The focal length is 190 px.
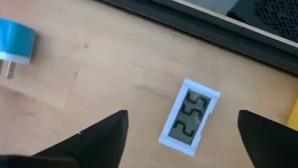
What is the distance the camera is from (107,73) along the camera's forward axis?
0.597ft

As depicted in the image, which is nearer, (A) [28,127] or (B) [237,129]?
(B) [237,129]

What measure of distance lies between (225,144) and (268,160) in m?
0.098

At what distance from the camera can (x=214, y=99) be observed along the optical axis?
0.155m

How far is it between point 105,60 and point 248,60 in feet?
0.436

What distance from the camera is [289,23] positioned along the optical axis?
154 millimetres

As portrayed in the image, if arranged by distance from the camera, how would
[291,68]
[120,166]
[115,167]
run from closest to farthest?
[115,167]
[291,68]
[120,166]

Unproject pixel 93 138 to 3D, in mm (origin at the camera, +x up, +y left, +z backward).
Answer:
(-20, 20, -71)

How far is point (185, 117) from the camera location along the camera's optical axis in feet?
0.523

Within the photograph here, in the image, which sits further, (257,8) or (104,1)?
(104,1)

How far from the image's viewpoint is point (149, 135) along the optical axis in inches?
6.98

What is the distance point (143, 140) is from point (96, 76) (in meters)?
0.076

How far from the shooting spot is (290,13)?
0.155 meters

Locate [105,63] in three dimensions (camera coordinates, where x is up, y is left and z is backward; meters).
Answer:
(0.019, 0.041, -0.182)

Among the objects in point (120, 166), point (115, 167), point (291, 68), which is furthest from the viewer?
point (120, 166)

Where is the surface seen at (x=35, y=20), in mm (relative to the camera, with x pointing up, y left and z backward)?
(61, 110, -190)

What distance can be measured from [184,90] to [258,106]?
0.234 feet

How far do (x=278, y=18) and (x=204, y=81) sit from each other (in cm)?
8.4

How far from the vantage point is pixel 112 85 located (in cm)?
18.1

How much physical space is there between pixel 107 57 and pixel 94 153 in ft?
0.411

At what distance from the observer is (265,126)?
0.078 meters

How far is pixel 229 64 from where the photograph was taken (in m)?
0.167

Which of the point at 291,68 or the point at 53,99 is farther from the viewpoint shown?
the point at 53,99
